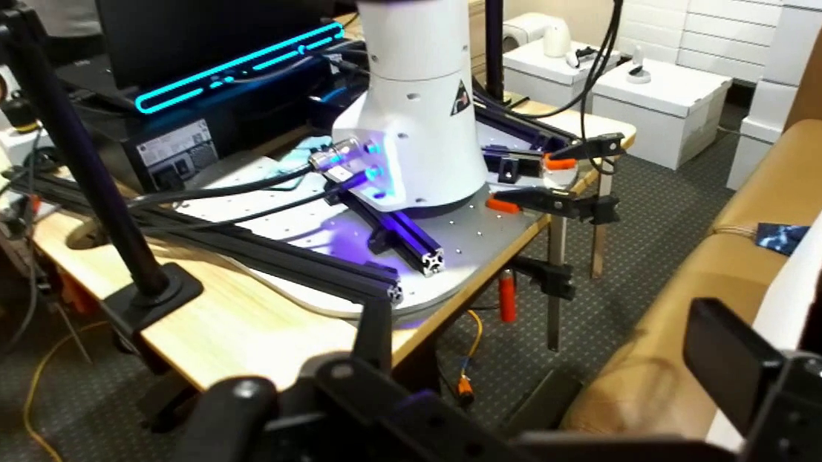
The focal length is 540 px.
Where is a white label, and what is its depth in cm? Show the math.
Pixel: (188, 136)
Opposite edges: (141, 156), (208, 129)
Apparent size = √((208 − 141)² + (156 − 129)²) = 72 px
Real size ≈ 9.7 cm
Distance = focal length × real size / apparent size = 540 × 9.7 / 72 = 72.8 cm
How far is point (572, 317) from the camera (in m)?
1.515
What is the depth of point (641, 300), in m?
1.557
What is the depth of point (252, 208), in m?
0.689
